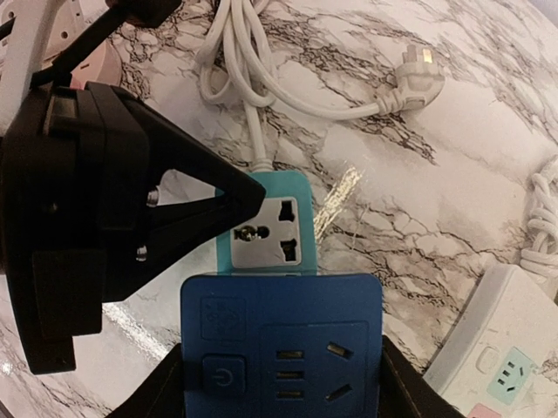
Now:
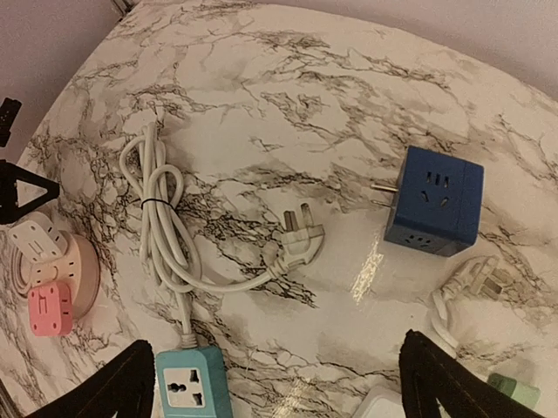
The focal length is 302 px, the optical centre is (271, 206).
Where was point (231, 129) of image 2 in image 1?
out of view
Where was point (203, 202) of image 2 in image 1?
[298, 29]
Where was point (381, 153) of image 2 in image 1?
[479, 44]
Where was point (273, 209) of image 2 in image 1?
[386, 54]
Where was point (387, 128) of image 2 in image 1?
[482, 28]
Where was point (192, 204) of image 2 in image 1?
[282, 29]
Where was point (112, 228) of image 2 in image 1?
[149, 46]
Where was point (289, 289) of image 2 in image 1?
[408, 139]
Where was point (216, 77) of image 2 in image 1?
out of view
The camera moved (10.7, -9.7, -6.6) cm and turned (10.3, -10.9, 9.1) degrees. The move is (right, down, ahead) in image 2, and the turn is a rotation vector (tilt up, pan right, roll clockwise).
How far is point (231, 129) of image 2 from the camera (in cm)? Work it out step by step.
Match in image 1: out of view, so can't triangulate
Depth by eye ≈ 30.3 cm
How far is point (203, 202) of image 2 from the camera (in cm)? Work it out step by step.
Match in image 1: (298, 29)
Lens distortion: too large to triangulate
Depth by eye ≈ 28.3 cm
